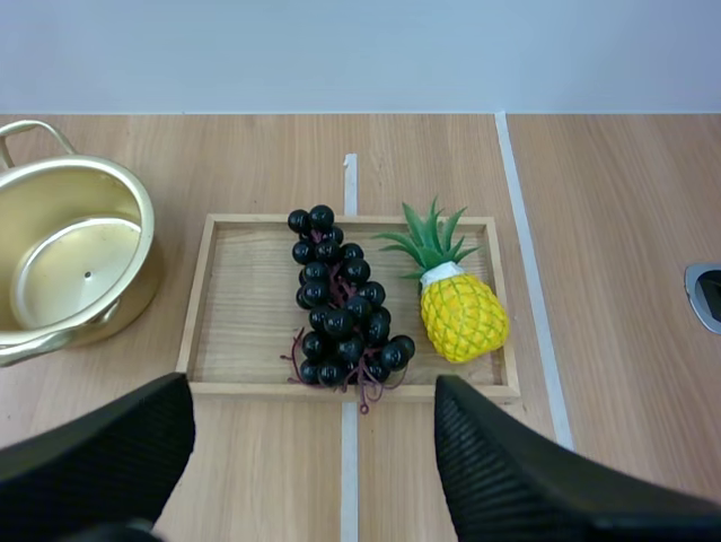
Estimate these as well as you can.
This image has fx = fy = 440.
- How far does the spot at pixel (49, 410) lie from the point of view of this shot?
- The depth of the spot at pixel (49, 410) is 345 mm.
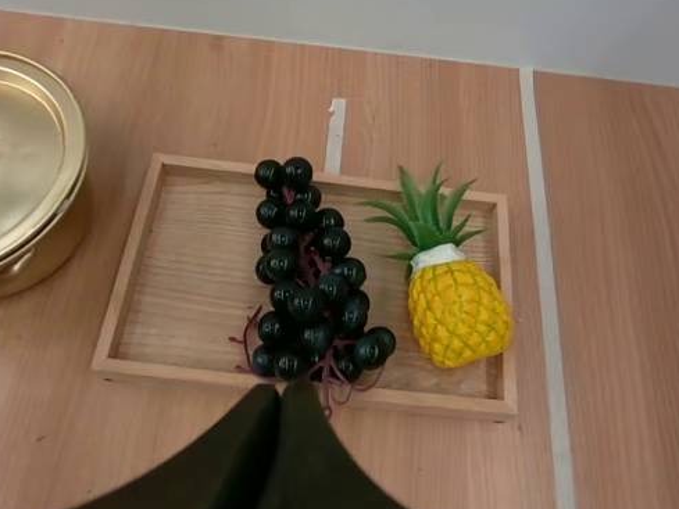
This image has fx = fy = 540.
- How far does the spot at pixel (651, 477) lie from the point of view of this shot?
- The depth of the spot at pixel (651, 477) is 340 mm.
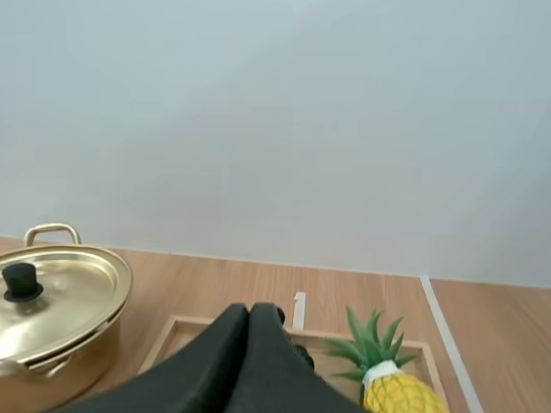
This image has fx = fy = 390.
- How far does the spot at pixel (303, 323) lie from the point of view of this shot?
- The depth of the spot at pixel (303, 323) is 431 mm.
